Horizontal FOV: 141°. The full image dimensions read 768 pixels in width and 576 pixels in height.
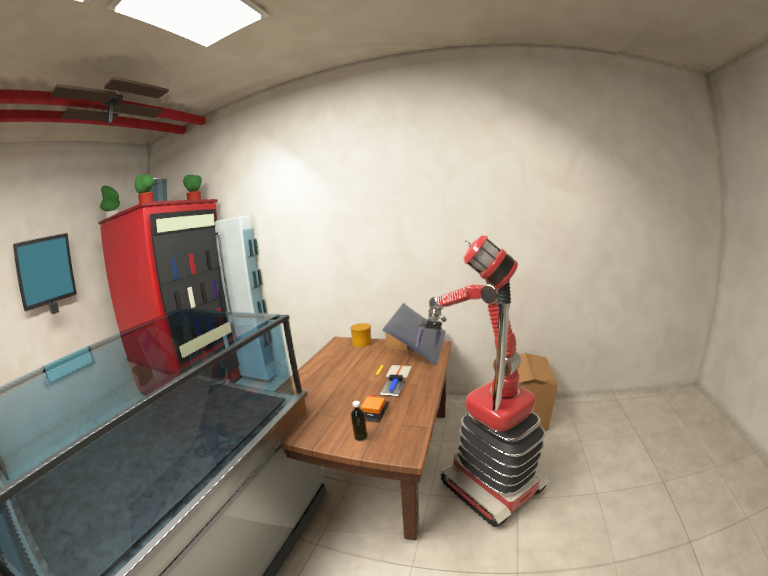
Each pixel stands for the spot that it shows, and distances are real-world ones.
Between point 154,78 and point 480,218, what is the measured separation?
131.82 inches

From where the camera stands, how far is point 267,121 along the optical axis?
2929mm

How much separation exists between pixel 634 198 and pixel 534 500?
2.635 meters

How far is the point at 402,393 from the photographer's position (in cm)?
188.6

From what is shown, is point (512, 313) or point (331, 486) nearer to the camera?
point (331, 486)

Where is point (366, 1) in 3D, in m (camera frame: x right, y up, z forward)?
(-0.124, 2.022, 1.554)

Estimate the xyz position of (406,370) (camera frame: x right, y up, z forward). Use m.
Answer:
(0.160, -0.585, 2.166)

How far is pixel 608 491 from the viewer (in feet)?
4.791

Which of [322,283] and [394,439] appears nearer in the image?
[394,439]

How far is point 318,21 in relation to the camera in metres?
1.749

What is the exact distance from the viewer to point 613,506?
1323 mm

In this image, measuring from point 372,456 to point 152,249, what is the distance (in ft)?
8.742

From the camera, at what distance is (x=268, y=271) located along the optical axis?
3347 millimetres

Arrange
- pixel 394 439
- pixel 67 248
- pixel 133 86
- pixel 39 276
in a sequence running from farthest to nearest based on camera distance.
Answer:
pixel 67 248
pixel 39 276
pixel 133 86
pixel 394 439

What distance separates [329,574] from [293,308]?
8.675 ft

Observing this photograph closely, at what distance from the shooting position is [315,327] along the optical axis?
10.958ft

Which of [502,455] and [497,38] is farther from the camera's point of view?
[497,38]

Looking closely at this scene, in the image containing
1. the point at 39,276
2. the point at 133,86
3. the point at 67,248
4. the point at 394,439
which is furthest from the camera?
the point at 67,248

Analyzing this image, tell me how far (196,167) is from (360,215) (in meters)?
2.400

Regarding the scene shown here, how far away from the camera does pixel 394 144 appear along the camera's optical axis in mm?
2653

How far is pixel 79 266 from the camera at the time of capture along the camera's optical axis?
104.44 inches

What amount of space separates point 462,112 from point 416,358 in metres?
2.143

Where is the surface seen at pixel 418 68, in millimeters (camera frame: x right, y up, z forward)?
(320, 2038, 2403)
